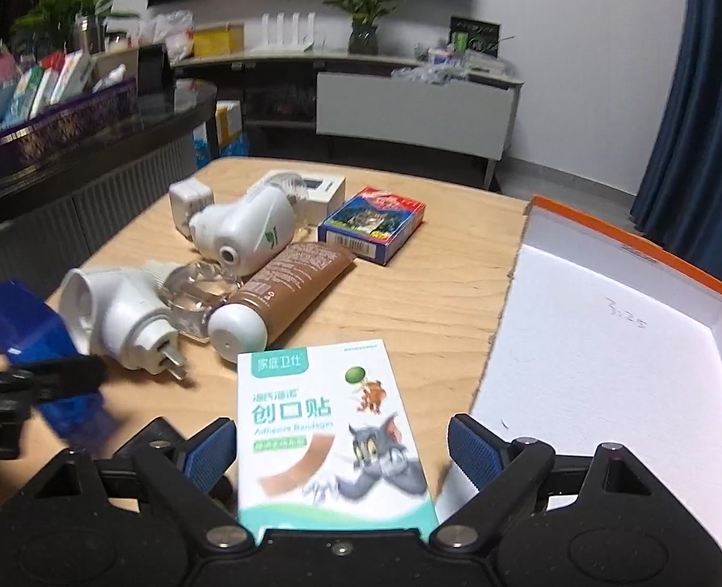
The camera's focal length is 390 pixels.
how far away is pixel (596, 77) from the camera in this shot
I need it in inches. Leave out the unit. 46.6
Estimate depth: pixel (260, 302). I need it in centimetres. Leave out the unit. 19.7
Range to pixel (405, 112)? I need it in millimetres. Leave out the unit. 1089
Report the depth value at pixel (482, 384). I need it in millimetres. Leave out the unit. 197
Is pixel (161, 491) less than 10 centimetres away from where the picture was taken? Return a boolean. true
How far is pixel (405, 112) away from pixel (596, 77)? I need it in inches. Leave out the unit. 34.1
